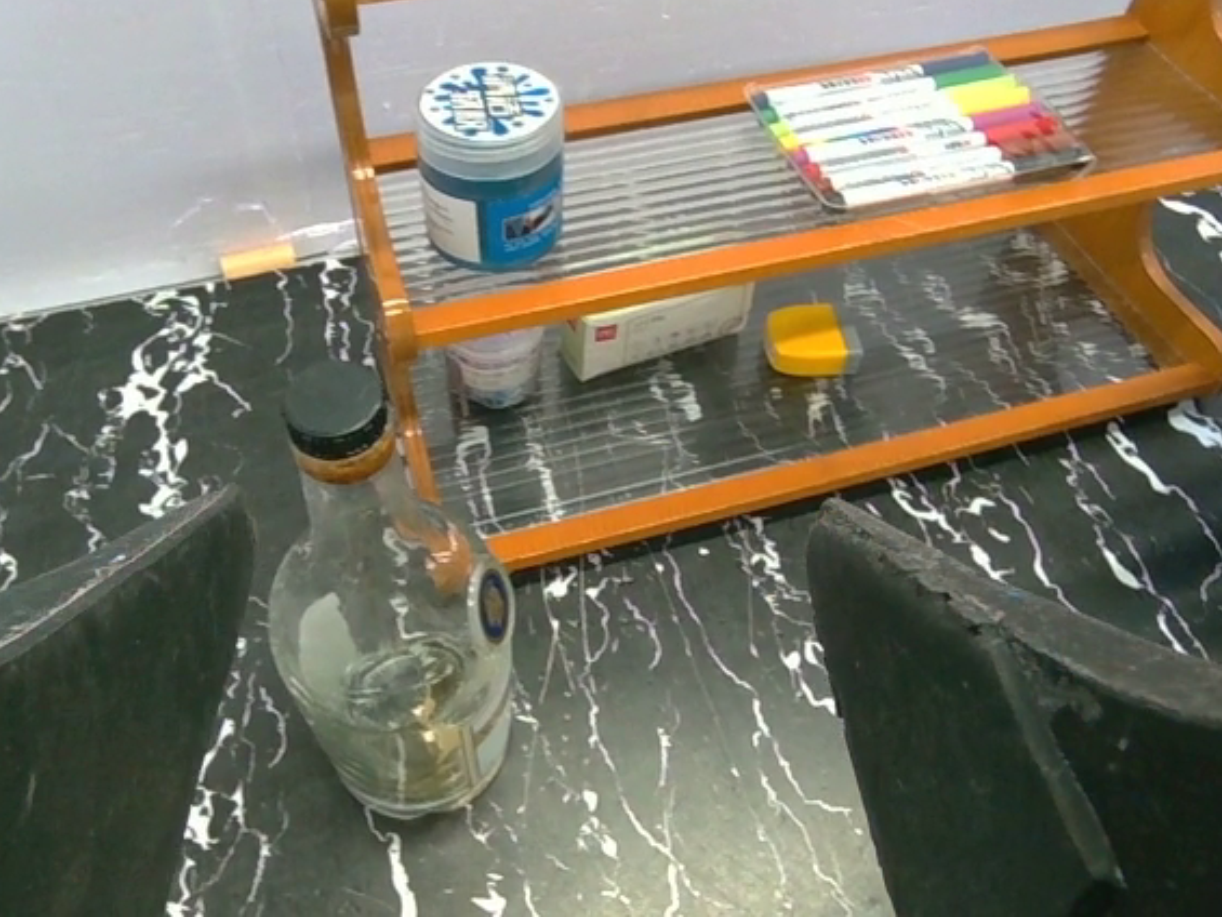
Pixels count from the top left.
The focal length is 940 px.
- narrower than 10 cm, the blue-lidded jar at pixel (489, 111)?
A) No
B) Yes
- B) Yes
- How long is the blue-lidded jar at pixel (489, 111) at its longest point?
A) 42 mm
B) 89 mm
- B) 89 mm
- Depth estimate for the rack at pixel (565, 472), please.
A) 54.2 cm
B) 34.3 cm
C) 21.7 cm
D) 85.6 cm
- A) 54.2 cm
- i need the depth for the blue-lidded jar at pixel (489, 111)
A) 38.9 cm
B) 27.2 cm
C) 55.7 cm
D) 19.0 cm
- A) 38.9 cm
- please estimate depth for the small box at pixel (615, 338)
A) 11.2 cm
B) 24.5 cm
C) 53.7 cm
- C) 53.7 cm
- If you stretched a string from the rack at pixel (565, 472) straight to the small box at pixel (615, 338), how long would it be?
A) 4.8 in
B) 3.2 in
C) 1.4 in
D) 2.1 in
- B) 3.2 in
